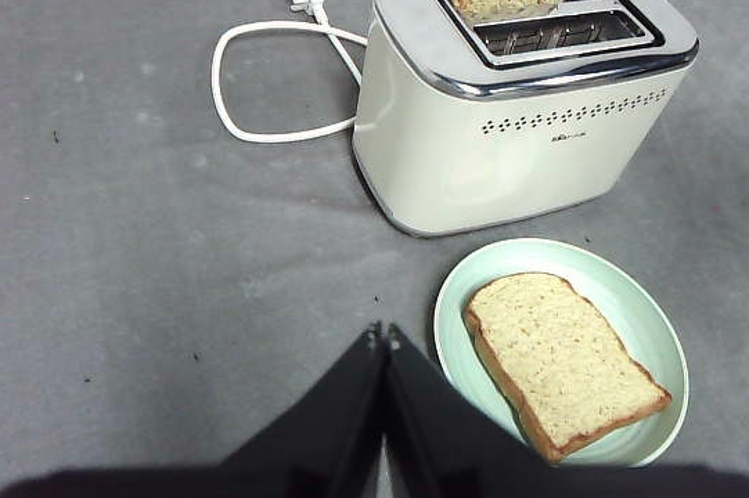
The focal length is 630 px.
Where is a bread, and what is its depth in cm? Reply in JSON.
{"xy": [548, 349], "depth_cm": 47.3}
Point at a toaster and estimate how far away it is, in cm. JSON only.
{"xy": [490, 123], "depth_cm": 44.2}
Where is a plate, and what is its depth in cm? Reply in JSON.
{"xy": [632, 313], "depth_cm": 51.4}
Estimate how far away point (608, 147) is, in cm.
51.5
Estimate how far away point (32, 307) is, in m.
0.466
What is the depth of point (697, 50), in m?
0.477
